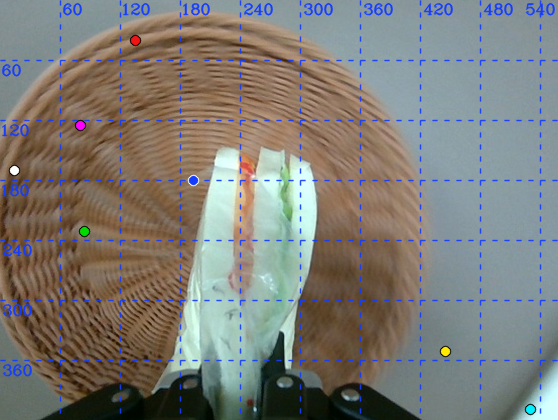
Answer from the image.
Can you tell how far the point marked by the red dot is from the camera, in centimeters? It's 24.6 cm away.
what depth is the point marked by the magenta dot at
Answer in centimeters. The depth is 28.0 cm.
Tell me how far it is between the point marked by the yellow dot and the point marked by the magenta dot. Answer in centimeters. Estimated: 32.8 cm.
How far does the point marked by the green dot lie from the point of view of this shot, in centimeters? The point marked by the green dot sits about 30.5 cm away.
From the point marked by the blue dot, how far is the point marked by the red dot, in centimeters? 10.1 cm
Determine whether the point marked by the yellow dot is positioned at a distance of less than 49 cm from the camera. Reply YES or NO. YES
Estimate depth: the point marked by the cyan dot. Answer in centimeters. It's about 30.7 cm away.
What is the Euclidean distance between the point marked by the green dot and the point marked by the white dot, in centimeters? Around 6.6 cm.
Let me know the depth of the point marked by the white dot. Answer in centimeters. Roughly 26.4 cm from the viewpoint.
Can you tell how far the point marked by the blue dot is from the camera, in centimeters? About 29.8 cm.
